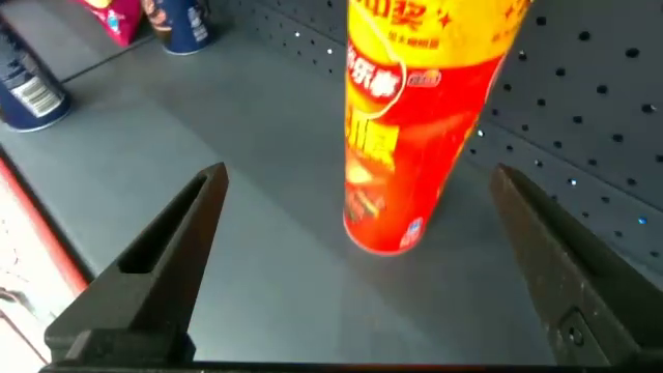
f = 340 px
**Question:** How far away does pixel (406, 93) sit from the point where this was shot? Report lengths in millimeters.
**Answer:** 132

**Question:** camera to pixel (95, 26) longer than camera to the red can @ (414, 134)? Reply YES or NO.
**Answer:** YES

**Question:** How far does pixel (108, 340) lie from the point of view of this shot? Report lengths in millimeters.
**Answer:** 62

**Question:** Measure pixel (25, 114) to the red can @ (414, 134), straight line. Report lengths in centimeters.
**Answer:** 38.1

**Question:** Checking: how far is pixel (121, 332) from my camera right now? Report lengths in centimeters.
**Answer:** 6.4

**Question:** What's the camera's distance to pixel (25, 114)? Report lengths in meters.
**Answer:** 0.326

